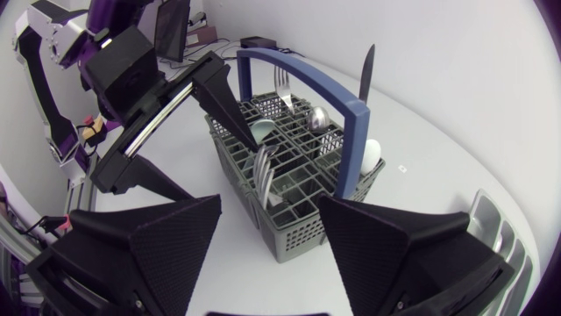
Given pixel (438, 174) and the spoon @ (317, 117), return the one closer to the camera. Tell me briefly.
The spoon @ (317, 117).
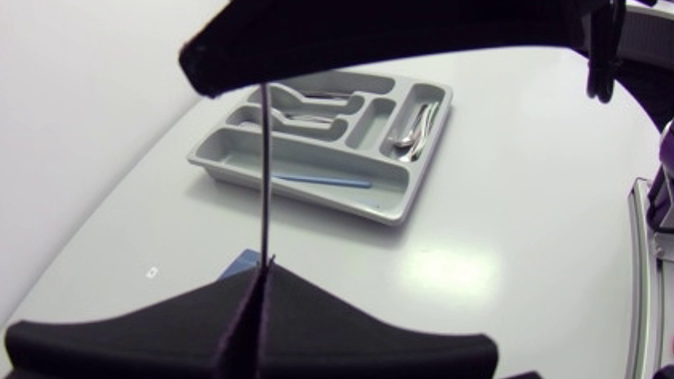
Given pixel (244, 159) and pixel (138, 250), return the one closer to the camera. Tell me briefly.
Pixel (138, 250).
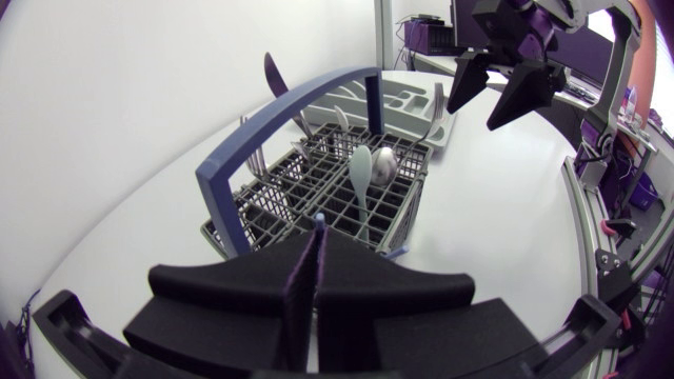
Given pixel (225, 32) and pixel (157, 14), return the one closer to the camera. Tell me briefly.
Pixel (157, 14).
